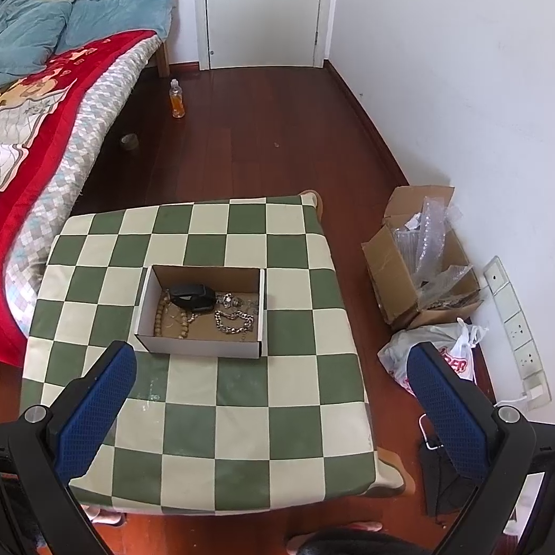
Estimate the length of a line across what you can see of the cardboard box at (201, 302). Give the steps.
Actual size: about 13.5 cm
Endpoints: (199, 356), (203, 267)
Apparent size = sqrt((203 - 199)^2 + (356 - 267)^2) = 89 px
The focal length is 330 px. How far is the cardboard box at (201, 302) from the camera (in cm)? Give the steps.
Distance = focal length * actual size / apparent size = 330 * 13.5 / 89 = 50.1 cm
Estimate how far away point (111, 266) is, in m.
0.558
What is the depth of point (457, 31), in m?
0.753
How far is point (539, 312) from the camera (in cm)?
59.3
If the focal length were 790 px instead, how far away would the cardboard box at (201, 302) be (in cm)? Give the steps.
Distance = focal length * actual size / apparent size = 790 * 13.5 / 89 = 119.8 cm
